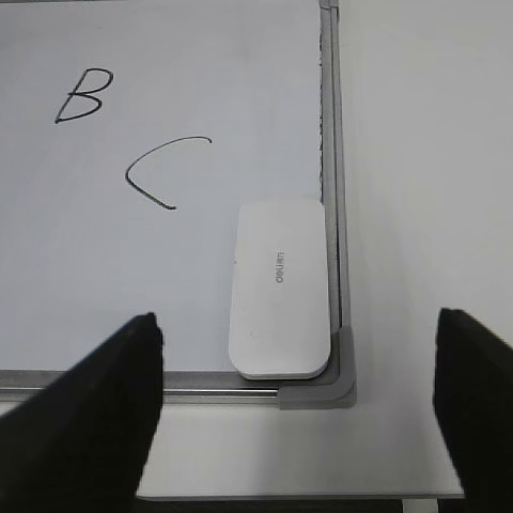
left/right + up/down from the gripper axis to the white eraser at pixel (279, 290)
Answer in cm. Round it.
Left: 1 centimeter, down: 10 centimeters.

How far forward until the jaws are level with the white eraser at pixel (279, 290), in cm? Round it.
Approx. 19 centimeters.

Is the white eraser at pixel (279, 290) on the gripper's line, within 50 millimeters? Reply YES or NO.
NO.

